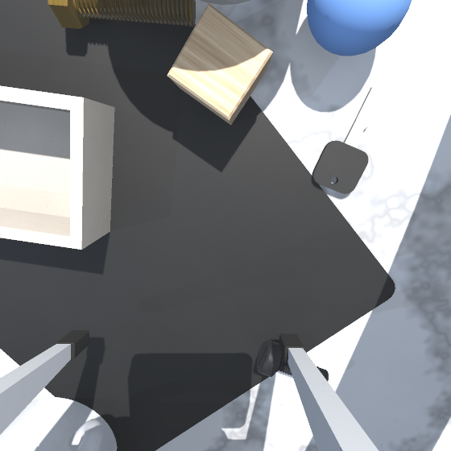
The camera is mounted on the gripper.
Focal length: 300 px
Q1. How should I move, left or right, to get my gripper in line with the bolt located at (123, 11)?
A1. left

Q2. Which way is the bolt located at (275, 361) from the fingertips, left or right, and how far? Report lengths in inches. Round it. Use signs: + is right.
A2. 2

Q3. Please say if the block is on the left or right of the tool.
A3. right

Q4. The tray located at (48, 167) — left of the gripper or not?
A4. Yes.

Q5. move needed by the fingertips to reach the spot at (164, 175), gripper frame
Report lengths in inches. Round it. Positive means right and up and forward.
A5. (0, 3, 0)

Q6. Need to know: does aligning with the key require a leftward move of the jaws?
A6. No.

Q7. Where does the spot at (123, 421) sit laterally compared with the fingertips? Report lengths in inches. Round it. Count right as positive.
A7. -2

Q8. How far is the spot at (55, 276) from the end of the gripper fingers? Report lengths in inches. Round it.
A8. 3

